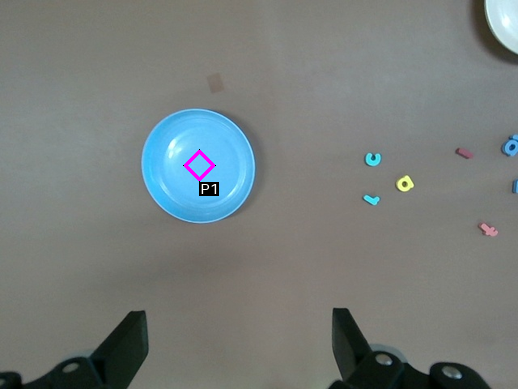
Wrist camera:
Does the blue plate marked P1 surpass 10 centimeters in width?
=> Yes
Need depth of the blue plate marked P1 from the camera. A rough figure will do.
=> 56 centimeters
